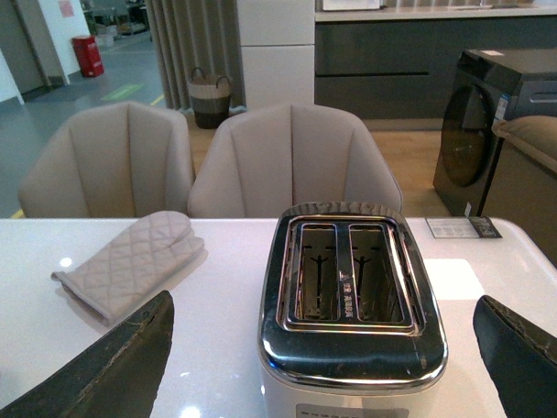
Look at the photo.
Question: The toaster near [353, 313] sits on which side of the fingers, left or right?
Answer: right

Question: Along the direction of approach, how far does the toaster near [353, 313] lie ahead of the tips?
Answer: 153 millimeters

